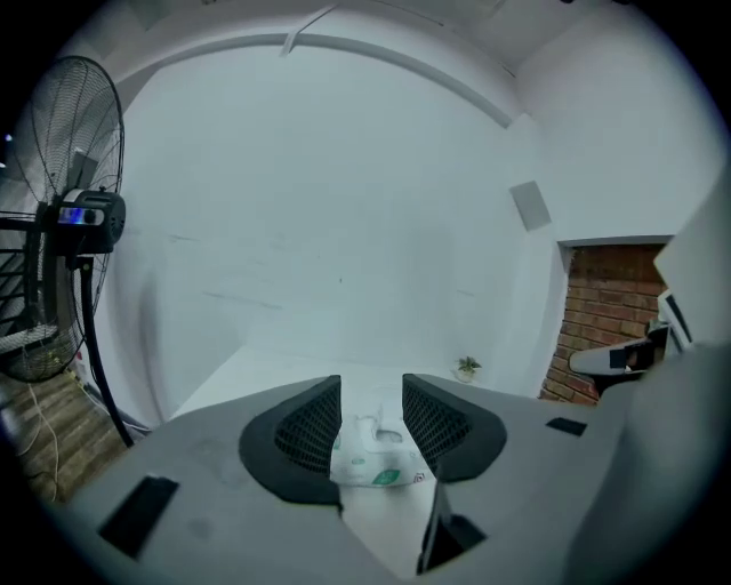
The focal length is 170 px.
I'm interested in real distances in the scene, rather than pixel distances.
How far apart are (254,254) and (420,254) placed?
50.1 centimetres

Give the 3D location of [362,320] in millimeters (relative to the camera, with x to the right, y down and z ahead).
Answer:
(-15, 86, 515)

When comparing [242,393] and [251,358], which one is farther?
[251,358]

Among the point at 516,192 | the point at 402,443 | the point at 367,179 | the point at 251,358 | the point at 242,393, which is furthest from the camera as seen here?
the point at 516,192

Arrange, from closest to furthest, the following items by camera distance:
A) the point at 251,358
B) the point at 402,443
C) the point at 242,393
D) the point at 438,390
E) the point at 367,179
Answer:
the point at 438,390, the point at 402,443, the point at 242,393, the point at 251,358, the point at 367,179

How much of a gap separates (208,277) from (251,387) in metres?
0.34

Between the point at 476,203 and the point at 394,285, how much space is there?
1.580 feet

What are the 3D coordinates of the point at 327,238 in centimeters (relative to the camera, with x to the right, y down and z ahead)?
(-11.4, -15.2, 46.7)

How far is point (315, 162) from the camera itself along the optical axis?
433mm

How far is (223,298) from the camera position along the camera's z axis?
411 millimetres

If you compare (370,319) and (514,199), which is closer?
(370,319)

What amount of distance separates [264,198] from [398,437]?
620 millimetres

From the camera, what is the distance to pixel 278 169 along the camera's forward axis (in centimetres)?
41.0

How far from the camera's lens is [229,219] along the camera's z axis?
393 mm

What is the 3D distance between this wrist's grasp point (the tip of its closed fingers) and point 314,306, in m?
0.40

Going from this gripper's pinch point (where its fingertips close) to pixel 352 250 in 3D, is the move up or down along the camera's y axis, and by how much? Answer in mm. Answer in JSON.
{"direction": "up", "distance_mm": 173}

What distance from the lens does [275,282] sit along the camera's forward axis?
17.55 inches

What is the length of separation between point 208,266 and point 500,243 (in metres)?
1.07

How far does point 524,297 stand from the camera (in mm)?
636

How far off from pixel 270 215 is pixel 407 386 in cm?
51.8

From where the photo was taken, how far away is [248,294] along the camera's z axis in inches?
16.90

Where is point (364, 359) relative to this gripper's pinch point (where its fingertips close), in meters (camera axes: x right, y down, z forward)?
(-0.017, 0.161, 0.418)

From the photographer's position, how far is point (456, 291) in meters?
0.58

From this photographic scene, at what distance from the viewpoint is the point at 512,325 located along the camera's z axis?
67.3 centimetres

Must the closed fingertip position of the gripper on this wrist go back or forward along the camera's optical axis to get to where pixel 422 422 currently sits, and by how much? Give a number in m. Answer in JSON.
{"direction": "back", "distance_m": 0.023}

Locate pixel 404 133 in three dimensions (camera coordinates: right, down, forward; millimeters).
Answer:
(133, -570, 480)
